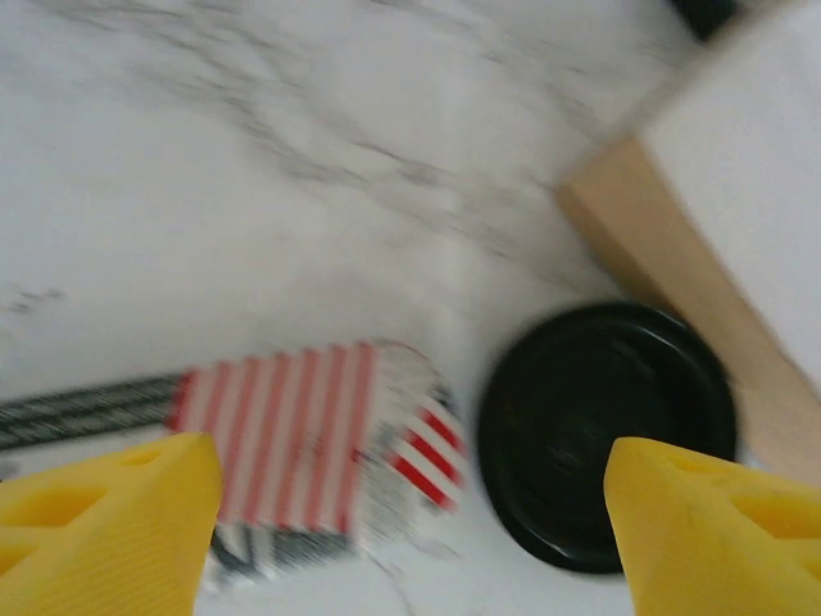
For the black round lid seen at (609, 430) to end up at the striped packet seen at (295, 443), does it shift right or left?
Left.
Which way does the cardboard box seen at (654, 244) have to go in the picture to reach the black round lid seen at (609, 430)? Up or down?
Down.
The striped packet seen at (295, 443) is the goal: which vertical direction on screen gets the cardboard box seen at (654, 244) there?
Down.
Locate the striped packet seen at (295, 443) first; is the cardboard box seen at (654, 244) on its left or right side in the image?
Right.
